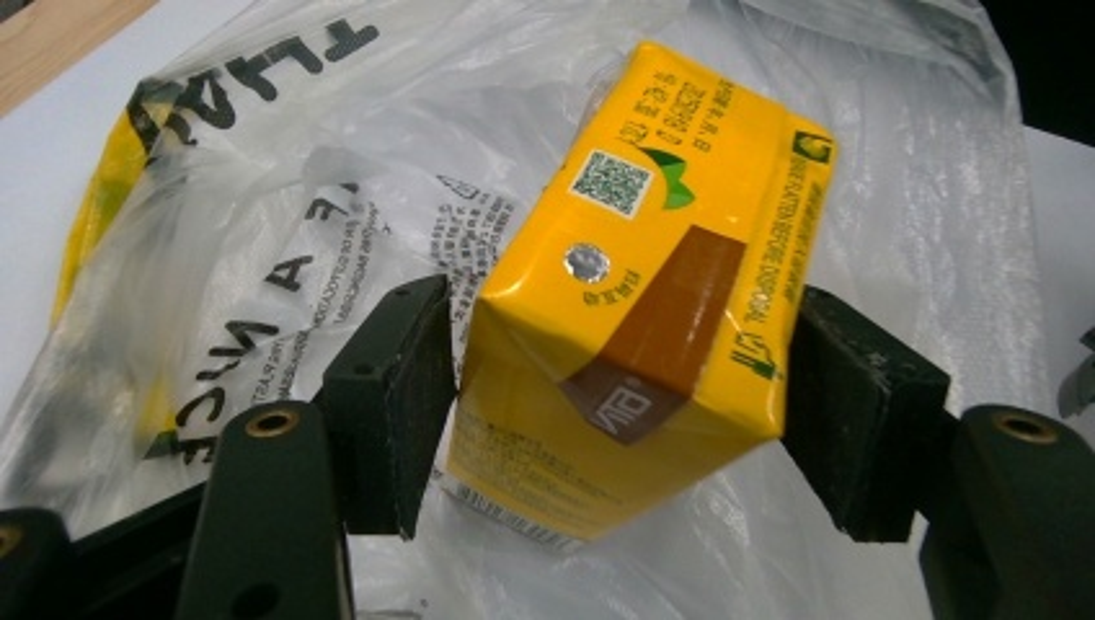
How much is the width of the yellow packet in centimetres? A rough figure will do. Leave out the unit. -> 4
